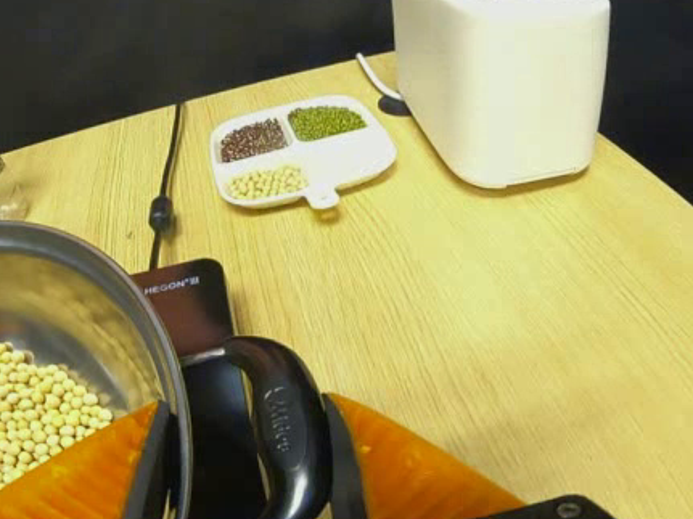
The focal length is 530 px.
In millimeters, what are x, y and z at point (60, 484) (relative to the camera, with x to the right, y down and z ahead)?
(-59, 61, 93)

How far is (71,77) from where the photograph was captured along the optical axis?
0.543m

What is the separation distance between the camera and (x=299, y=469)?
0.119 meters

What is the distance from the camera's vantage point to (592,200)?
0.345 m

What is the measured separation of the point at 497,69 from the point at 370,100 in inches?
9.09

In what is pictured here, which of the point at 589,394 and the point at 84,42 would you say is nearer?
the point at 589,394

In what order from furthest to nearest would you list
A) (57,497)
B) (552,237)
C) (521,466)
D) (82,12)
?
(82,12) → (552,237) → (521,466) → (57,497)

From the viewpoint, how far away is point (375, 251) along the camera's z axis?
0.344 m

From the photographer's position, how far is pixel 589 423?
229 millimetres

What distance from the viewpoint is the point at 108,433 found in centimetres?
12.1

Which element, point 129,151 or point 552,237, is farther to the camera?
point 129,151

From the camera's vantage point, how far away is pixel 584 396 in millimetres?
241

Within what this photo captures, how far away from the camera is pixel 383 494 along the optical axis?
10.2 cm

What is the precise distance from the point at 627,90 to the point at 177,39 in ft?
2.308

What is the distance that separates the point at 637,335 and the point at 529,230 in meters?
0.113

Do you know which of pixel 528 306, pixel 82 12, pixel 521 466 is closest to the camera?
pixel 521 466

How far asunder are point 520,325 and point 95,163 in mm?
452

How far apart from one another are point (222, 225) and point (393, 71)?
0.288m

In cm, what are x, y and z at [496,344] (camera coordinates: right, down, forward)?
(8.4, 5.5, 27.5)

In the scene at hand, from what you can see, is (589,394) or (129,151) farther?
(129,151)

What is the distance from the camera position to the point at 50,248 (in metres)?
0.193

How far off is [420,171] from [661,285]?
212mm

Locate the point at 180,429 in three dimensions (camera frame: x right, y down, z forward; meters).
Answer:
(-0.043, 0.055, 0.131)
